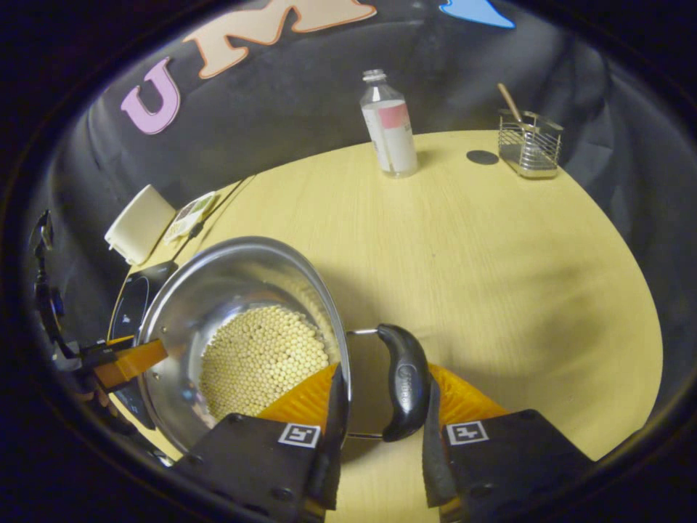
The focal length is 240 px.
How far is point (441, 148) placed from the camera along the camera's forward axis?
1.153ft

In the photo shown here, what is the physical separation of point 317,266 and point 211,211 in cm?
40.7

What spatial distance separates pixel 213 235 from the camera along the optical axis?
0.412 metres

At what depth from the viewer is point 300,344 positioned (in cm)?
20.3

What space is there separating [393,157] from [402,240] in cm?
14.8

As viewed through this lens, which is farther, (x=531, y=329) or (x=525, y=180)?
(x=525, y=180)

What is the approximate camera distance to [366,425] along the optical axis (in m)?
0.147

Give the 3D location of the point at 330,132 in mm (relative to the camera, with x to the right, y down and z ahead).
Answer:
(-47, -310, 427)

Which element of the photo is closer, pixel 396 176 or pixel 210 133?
pixel 396 176

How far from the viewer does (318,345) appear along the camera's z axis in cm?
19.6

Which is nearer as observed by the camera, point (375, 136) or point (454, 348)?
point (454, 348)

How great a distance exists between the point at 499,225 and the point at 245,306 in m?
0.308

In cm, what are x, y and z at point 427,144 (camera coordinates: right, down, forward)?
(14.1, -25.2, 37.2)

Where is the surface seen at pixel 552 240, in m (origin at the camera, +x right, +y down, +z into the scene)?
(0.221, -0.028, 0.183)

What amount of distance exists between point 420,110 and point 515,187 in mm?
270

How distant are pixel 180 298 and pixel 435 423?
28.1cm

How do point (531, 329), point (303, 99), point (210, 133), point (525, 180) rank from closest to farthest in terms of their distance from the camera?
point (531, 329) < point (525, 180) < point (303, 99) < point (210, 133)

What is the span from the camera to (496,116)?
0.324m

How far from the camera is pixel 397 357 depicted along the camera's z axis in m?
0.110

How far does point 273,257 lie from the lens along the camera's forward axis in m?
0.189

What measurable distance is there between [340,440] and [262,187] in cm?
50.7

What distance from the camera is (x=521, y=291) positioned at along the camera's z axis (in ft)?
0.557

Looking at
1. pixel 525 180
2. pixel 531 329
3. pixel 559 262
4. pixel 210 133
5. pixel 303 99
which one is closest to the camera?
pixel 531 329
